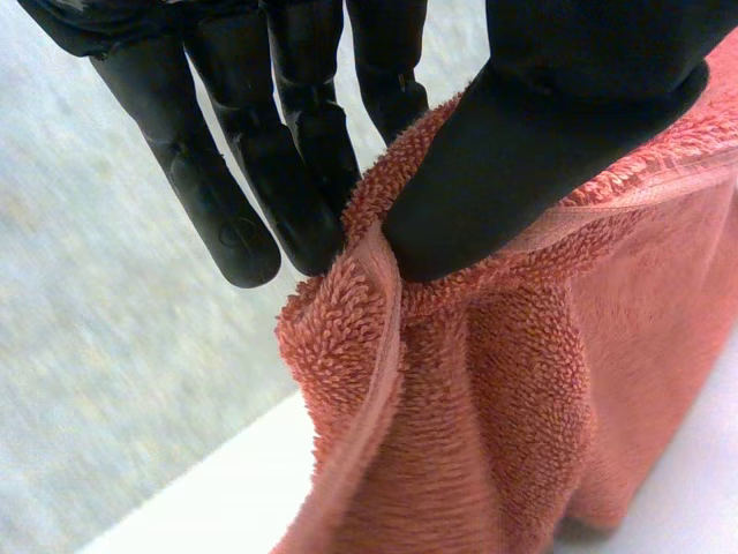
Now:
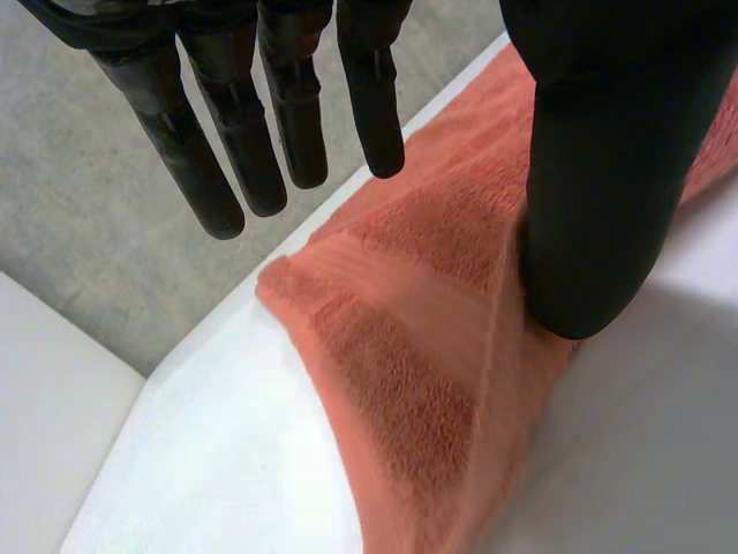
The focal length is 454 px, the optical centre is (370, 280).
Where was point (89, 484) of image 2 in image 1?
out of view
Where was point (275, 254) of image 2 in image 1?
[151, 510]
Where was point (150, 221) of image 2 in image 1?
[24, 461]
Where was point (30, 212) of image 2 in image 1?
out of view
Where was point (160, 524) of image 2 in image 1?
out of view
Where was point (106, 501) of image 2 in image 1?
out of view
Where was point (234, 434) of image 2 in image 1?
out of view
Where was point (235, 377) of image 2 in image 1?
out of view
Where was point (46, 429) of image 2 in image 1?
out of view
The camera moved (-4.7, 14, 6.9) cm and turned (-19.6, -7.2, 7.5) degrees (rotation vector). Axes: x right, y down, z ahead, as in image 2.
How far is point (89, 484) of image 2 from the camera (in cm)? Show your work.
Same point in image 1: out of view, so can't triangulate
Depth by eye ≈ 40.4 cm
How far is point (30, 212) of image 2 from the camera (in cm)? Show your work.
Same point in image 1: out of view, so can't triangulate
Depth by eye ≈ 54.1 cm
